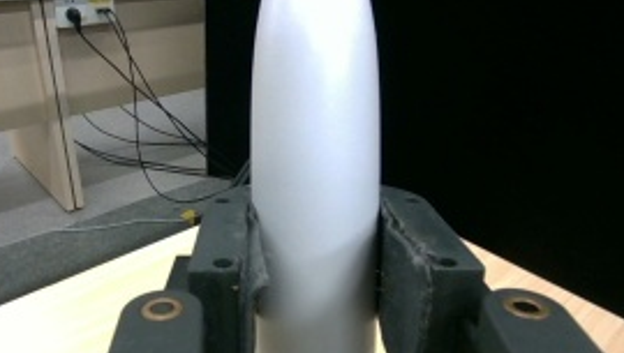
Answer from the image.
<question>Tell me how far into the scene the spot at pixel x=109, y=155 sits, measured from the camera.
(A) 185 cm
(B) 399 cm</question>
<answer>(A)</answer>
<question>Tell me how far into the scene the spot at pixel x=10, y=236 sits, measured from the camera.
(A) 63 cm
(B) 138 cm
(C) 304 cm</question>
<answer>(B)</answer>
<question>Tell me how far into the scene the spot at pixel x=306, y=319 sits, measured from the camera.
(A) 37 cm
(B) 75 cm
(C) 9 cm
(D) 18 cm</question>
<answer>(C)</answer>
